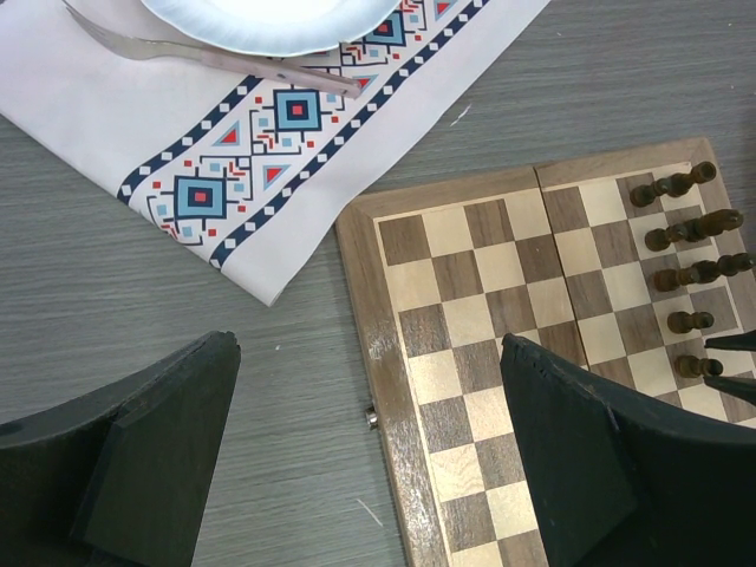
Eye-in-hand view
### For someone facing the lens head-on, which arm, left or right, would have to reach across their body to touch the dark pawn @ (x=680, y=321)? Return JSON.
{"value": "right"}

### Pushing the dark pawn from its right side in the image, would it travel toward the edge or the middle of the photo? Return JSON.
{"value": "the middle"}

